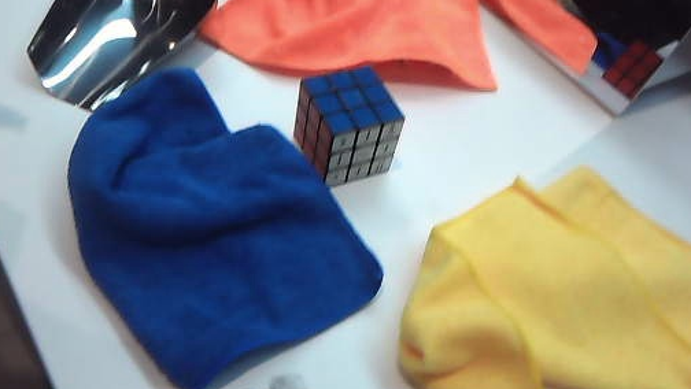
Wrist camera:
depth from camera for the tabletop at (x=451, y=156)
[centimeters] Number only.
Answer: 49.2
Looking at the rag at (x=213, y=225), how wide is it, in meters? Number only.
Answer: 0.151
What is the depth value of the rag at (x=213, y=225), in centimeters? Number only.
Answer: 39.0
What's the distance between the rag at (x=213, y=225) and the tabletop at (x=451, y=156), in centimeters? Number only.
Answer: 20.4
